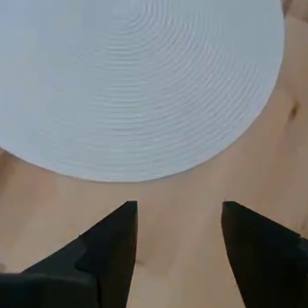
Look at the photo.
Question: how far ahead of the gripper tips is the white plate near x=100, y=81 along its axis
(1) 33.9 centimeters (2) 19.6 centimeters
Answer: 2

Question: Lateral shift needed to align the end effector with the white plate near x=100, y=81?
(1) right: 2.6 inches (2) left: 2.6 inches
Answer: 2

